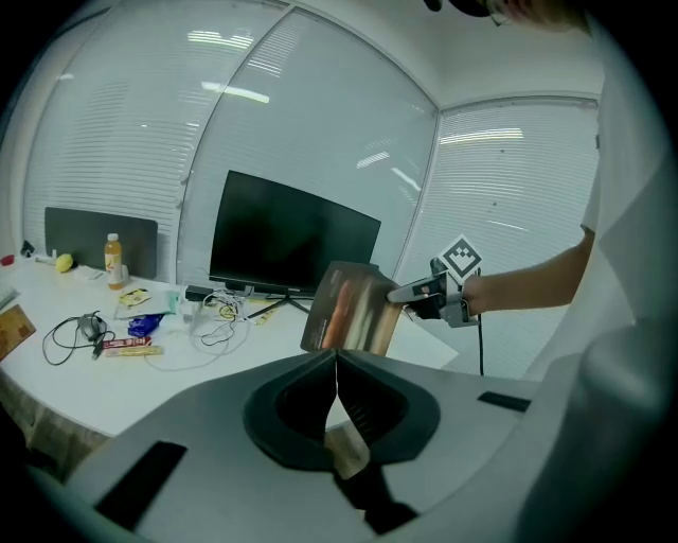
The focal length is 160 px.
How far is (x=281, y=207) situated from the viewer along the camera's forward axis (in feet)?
1.64

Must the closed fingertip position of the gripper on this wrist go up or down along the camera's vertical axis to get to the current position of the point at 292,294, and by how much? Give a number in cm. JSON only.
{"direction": "down", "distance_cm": 5.6}

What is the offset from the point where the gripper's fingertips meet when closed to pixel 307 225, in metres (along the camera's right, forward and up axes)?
(-0.113, 0.446, 0.220)

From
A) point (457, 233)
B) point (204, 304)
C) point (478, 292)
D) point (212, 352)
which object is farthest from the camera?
point (457, 233)

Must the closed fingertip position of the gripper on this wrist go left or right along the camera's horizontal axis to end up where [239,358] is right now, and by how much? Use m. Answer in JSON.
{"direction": "left", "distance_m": 0.256}

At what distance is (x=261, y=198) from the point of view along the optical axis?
18.31 inches

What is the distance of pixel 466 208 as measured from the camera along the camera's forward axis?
0.76 metres

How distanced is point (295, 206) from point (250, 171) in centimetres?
27.6

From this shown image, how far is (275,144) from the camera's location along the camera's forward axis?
545mm

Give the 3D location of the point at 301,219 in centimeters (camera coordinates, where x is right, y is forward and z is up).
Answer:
(-12.5, 54.0, 18.6)

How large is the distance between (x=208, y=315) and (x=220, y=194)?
459 millimetres

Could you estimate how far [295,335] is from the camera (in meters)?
0.51

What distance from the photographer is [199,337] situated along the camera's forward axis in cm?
34.2

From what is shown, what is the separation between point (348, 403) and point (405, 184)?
1148mm

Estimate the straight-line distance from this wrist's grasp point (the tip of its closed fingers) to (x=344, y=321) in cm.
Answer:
20.1

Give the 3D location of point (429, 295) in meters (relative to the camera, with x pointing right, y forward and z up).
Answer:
(0.173, 0.273, -0.044)

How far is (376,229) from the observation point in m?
0.69

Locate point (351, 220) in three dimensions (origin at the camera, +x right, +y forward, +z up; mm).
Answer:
(57, 621, 207)

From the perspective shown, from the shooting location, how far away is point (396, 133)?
2.529 ft

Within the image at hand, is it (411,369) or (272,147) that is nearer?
(411,369)

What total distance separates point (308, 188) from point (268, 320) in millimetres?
587

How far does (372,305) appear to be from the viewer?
31.6 centimetres

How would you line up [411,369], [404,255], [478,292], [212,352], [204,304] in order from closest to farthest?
1. [411,369]
2. [478,292]
3. [212,352]
4. [204,304]
5. [404,255]

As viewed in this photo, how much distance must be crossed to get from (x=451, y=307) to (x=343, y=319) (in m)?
0.20

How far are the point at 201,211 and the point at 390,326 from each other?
0.76 metres

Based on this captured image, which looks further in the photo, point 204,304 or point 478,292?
point 204,304

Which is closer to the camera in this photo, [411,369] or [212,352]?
[411,369]
